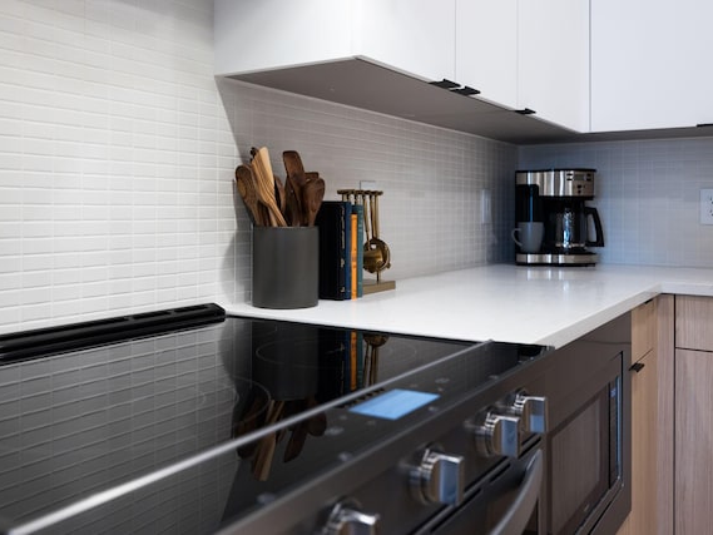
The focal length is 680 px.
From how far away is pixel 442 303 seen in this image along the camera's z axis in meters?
1.49

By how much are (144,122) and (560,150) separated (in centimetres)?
194

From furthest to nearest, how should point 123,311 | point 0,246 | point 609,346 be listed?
point 609,346 → point 123,311 → point 0,246

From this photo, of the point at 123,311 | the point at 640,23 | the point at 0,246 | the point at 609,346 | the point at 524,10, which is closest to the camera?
the point at 0,246

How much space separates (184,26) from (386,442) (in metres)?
0.97

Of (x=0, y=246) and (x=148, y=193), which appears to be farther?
(x=148, y=193)

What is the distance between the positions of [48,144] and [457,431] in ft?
2.50

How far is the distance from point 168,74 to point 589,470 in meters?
1.13

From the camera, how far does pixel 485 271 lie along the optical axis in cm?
232

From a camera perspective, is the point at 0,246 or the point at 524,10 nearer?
the point at 0,246

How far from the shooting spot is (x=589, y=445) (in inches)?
54.5

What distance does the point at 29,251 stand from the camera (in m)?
1.04

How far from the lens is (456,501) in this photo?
27.9 inches

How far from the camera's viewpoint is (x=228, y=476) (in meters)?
0.54

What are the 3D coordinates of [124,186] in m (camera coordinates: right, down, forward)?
(-0.40, -0.14, 1.19)

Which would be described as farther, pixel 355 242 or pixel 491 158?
pixel 491 158

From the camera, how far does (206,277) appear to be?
1.36m

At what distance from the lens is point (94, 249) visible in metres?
1.14

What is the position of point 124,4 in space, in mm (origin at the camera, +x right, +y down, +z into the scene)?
(-402, -456, 1177)

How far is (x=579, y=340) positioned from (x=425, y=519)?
25.5 inches

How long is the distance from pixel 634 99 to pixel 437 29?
111 cm

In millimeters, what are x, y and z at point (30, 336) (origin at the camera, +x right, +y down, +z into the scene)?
(-490, 104, 1021)

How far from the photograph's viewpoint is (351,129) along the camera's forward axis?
5.79 feet
